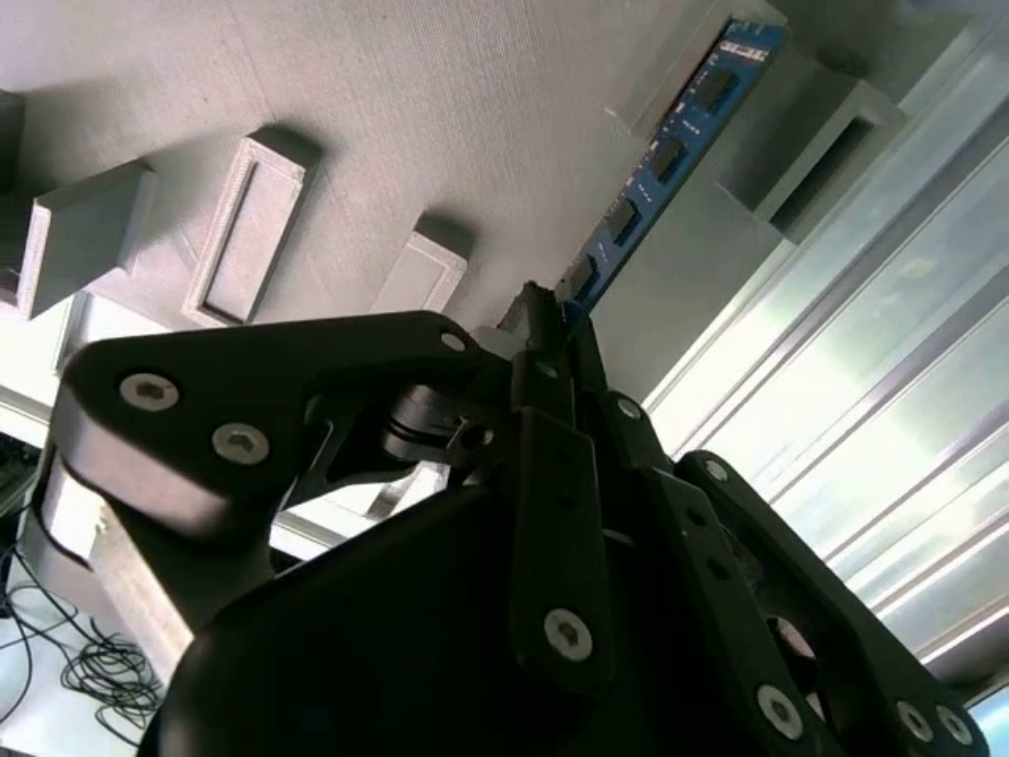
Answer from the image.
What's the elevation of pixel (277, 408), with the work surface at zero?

It's 0.104 m up.

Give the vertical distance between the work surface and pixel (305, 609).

Its height is 0.131 m.

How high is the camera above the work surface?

It's 0.172 m up.

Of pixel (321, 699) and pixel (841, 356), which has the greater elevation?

It's pixel (321, 699).

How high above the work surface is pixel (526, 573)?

Its height is 0.123 m.

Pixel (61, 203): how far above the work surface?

It's 0.031 m up.

